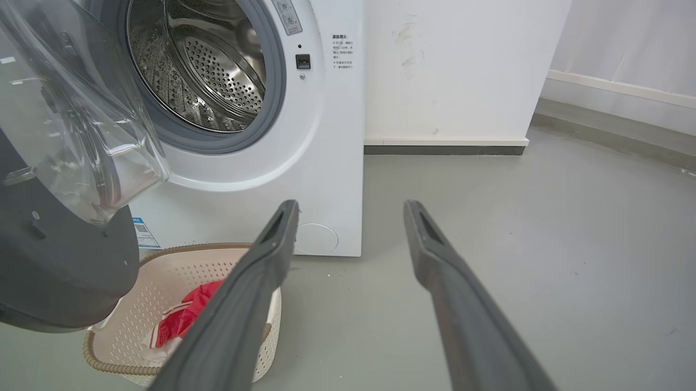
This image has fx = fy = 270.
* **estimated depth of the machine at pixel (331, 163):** 516 mm
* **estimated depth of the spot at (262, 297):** 76 mm
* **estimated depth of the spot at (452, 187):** 960 mm
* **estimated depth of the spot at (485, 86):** 974 mm
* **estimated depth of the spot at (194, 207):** 611 mm
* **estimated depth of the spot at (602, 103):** 1332 mm
